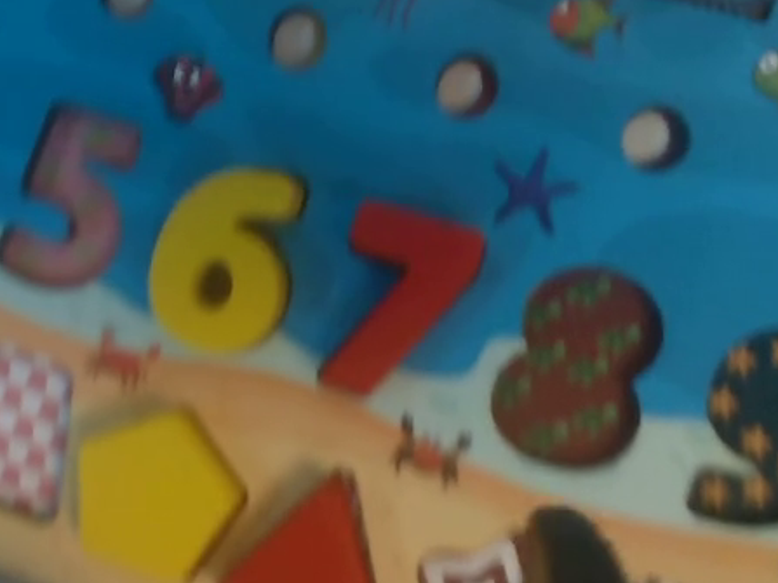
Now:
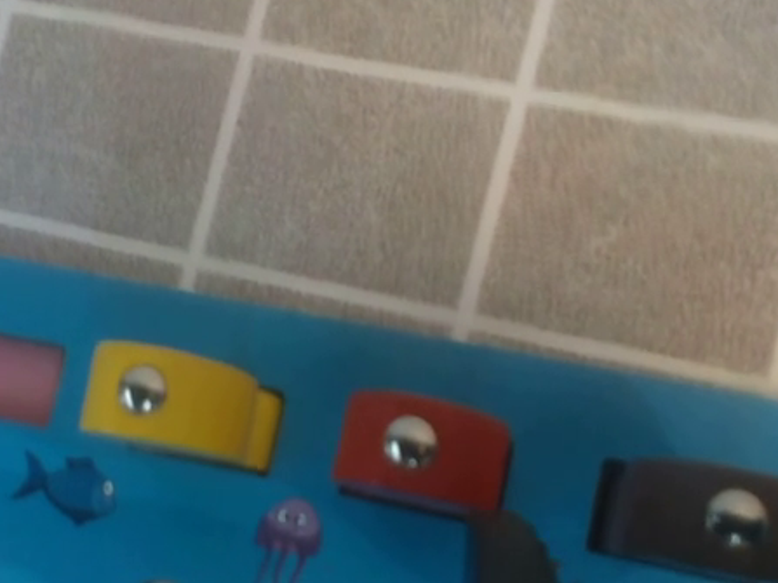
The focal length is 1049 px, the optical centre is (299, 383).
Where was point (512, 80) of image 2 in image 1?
out of view
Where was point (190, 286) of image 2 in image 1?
out of view
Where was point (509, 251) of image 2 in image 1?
out of view
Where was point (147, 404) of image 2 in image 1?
out of view
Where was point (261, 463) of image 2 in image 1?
out of view
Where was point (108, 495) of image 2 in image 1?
out of view
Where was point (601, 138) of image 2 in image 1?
out of view
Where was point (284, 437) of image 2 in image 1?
out of view
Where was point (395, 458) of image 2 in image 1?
out of view
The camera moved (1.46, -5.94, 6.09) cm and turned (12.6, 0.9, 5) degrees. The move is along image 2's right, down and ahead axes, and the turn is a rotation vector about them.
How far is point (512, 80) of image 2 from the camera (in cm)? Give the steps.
Same point in image 1: out of view, so can't triangulate
Estimated depth ~ 17.6 cm
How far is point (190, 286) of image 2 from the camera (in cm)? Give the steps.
Same point in image 1: out of view, so can't triangulate
Estimated depth ~ 18.2 cm
